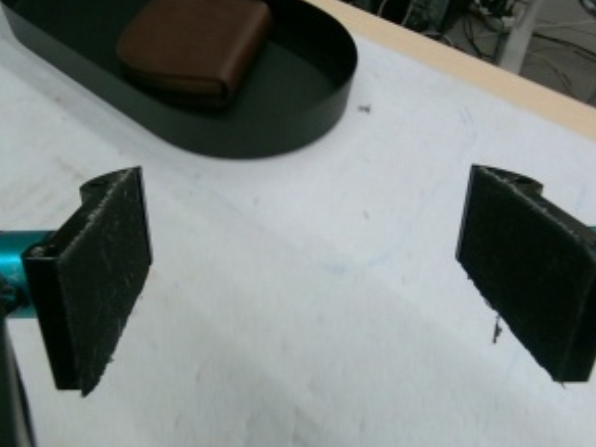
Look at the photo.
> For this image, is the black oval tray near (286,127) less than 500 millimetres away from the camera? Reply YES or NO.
YES.
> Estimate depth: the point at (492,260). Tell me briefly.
The camera is 102 millimetres from the point at (492,260).
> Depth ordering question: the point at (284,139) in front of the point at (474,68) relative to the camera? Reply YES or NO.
YES.
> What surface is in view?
It's a scuffed white tabletop with a light wood-coloured edge.
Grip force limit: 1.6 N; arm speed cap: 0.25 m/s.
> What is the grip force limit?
1.6 N
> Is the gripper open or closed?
It's open.
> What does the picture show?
Two black gripper fingers are spread apart over a white work surface, with a brown wallet-like item in a black tray behind them.
